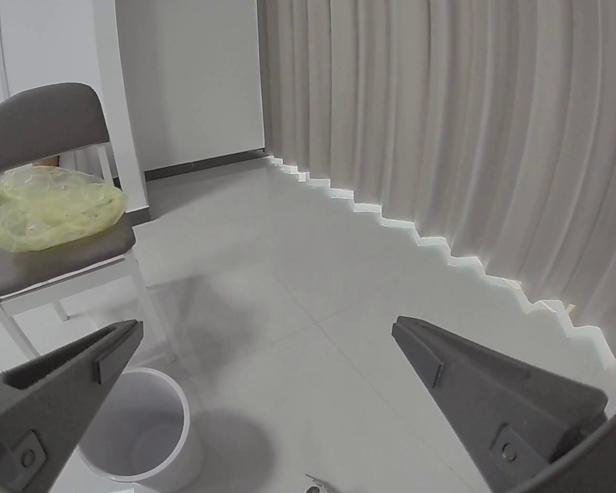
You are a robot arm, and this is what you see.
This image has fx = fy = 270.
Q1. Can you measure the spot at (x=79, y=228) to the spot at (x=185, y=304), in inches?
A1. Around 21.2 in.

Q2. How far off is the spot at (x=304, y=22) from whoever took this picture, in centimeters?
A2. Around 137.0 cm.

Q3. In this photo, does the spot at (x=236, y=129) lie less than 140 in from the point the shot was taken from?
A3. Yes.

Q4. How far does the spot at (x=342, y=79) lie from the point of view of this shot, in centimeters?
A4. Around 135.2 cm.

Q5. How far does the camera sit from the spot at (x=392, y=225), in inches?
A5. Around 56.7 in.

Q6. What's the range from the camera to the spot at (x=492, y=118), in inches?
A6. Around 32.5 in.

